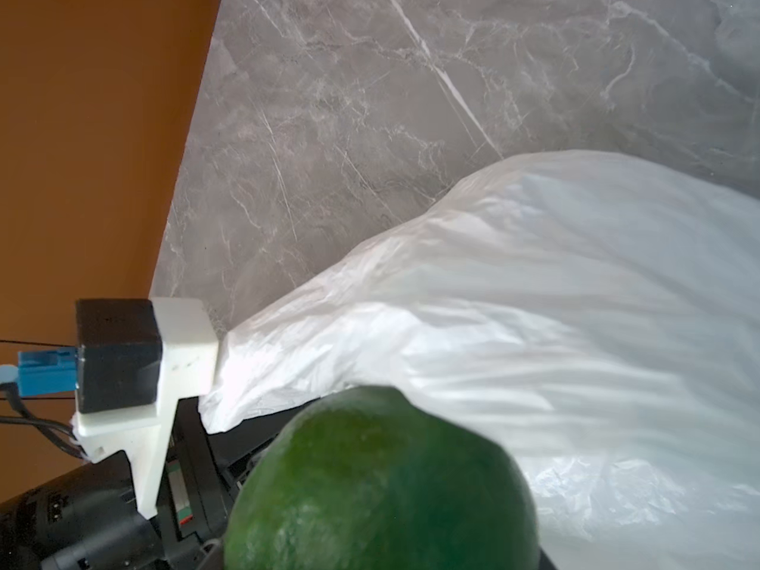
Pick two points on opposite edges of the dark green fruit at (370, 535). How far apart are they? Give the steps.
Real span ≈ 6.1 cm
Opposite edges: (225, 535), (538, 535)
Span in the image = 538 − 225 = 313 px
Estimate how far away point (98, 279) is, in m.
0.59
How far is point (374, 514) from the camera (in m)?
0.07
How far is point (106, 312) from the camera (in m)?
0.16
